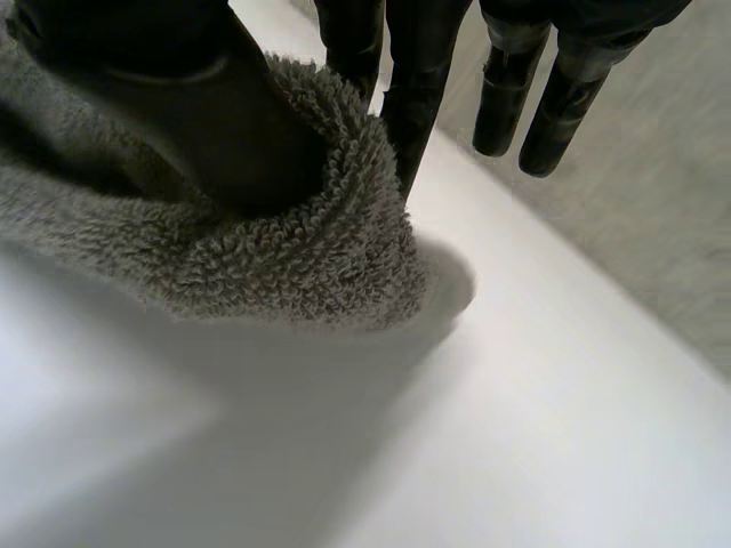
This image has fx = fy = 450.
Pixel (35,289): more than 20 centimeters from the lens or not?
Yes
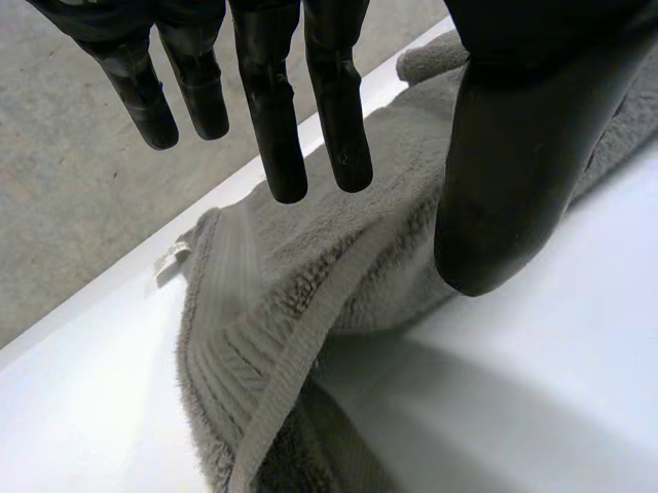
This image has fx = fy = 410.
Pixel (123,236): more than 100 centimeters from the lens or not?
No
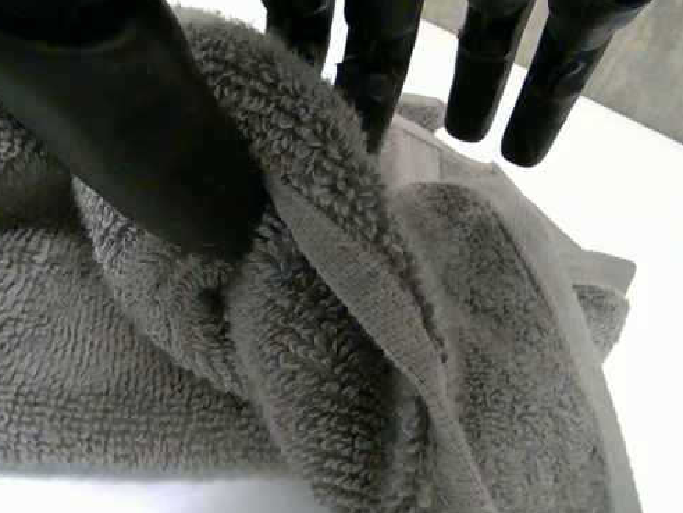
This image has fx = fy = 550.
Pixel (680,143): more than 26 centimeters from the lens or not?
Yes
